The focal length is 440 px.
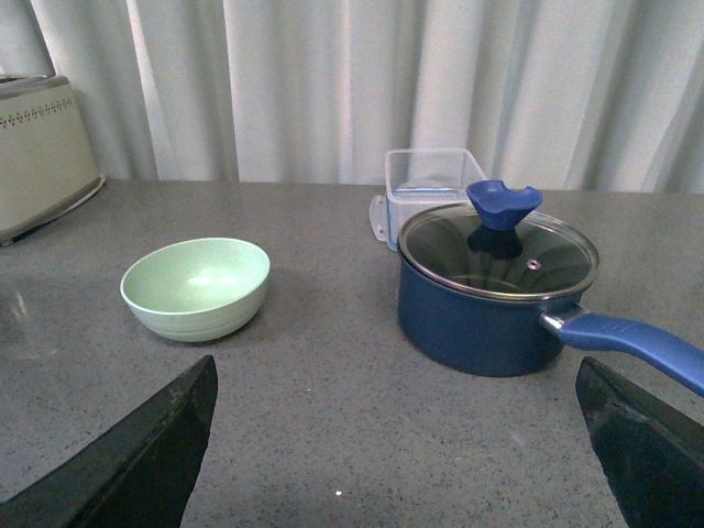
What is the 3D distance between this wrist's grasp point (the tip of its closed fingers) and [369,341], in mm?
310

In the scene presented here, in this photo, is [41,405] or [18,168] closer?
[41,405]

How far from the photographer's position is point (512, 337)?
33.6cm

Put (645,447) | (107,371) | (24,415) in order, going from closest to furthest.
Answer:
(645,447)
(24,415)
(107,371)

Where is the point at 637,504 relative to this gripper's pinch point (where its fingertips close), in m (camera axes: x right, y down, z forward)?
(0.046, 0.022, -0.018)

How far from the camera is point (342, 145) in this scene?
2.440 feet

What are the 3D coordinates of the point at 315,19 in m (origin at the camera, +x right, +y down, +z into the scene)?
(-0.056, -0.376, 0.653)

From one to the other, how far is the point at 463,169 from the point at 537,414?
47.0 centimetres

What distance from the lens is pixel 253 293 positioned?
15.33 inches

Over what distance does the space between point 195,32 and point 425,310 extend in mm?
590

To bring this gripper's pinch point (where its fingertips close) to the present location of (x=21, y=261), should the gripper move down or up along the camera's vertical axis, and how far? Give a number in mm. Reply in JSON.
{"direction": "up", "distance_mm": 33}

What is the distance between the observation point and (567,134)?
2.286 feet

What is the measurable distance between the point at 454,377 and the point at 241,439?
0.578ft

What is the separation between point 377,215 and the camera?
639mm

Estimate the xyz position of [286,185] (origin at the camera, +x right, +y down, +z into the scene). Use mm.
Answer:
(-115, -147, 766)

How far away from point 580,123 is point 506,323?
0.51 meters

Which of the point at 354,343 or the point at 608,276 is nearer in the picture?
the point at 354,343

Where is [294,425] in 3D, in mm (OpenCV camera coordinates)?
(-43, 116, 325)

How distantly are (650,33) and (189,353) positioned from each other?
771 mm

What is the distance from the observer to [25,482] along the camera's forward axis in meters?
0.29

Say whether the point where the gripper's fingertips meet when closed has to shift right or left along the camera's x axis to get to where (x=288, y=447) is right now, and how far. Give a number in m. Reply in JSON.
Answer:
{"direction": "left", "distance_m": 0.053}

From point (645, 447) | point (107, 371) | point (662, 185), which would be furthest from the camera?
point (662, 185)

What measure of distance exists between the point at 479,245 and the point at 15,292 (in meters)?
0.50

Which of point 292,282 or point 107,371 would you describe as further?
point 292,282

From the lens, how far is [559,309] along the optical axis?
32.4 centimetres

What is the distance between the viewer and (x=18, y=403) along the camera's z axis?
34.5 cm

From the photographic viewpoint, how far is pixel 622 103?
0.71 m
